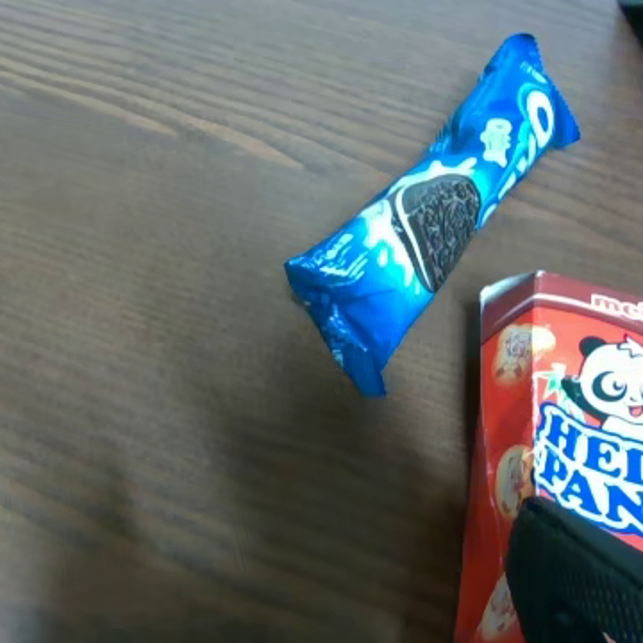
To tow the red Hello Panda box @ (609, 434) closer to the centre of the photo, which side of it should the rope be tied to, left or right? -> left
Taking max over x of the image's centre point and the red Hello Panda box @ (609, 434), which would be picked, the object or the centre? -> the object
